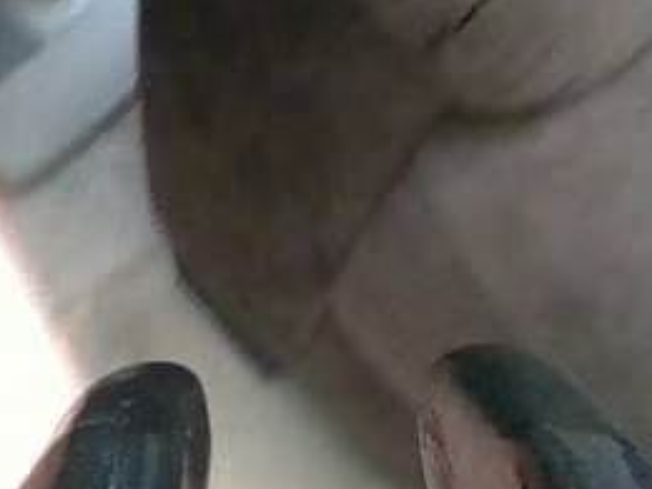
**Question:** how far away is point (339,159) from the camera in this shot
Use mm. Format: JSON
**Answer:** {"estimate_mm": 511}

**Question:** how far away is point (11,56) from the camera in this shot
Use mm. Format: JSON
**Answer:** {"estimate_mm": 849}

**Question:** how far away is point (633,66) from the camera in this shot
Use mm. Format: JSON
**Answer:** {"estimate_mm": 471}

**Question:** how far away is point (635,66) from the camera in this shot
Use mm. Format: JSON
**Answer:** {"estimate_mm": 471}

